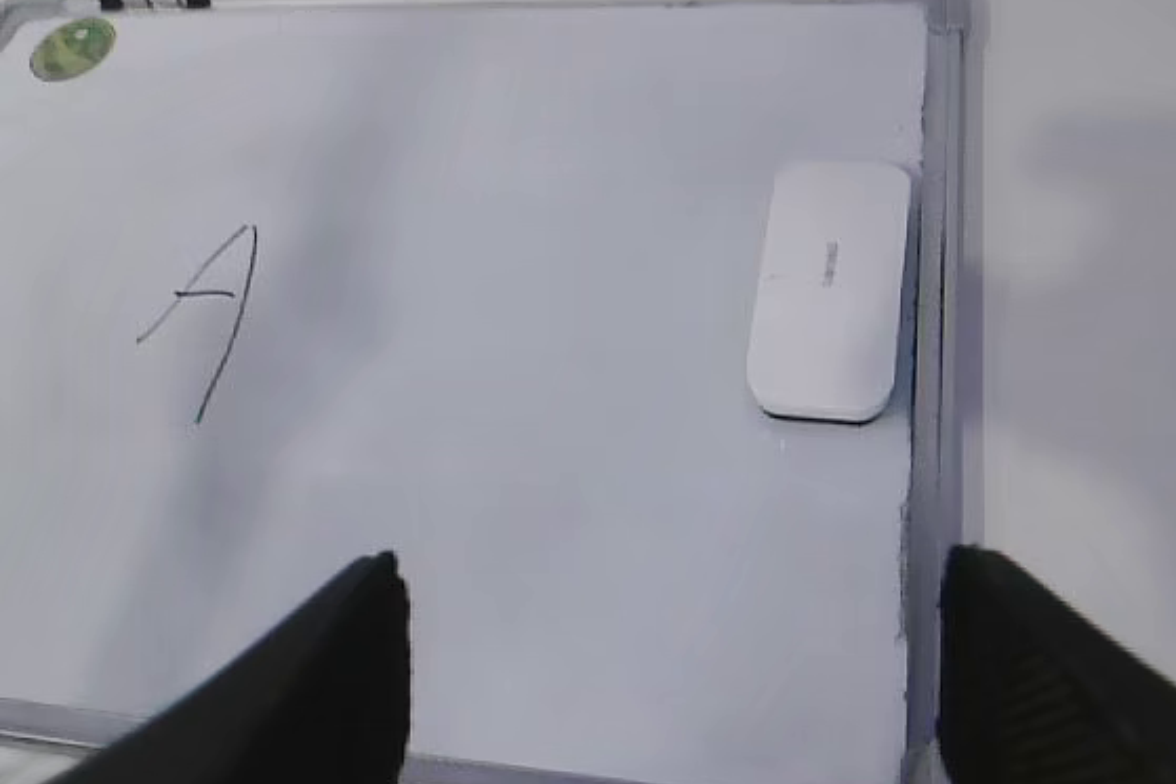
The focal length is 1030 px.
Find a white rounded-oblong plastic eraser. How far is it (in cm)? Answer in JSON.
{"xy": [829, 282], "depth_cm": 44.7}
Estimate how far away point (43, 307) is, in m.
0.545
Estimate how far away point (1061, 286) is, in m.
0.466
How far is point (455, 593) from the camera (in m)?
0.436
